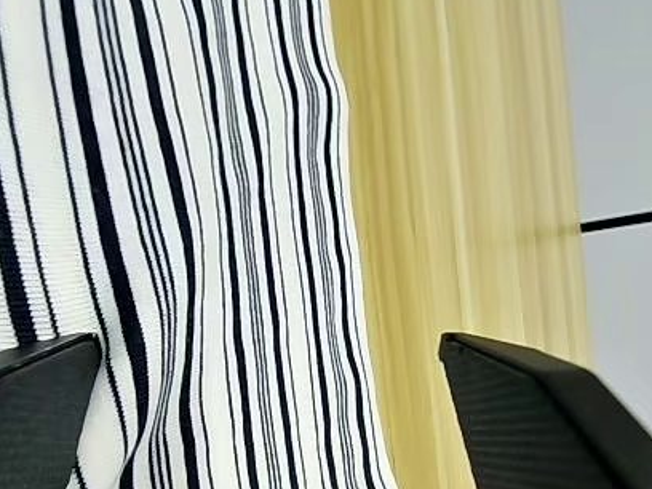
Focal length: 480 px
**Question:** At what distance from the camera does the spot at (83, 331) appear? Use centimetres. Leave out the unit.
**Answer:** 9.6

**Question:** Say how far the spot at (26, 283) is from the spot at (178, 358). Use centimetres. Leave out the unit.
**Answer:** 3.9

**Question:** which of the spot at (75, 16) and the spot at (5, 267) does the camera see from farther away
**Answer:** spot at (75, 16)

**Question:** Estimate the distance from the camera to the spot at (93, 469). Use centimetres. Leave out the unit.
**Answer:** 9.2

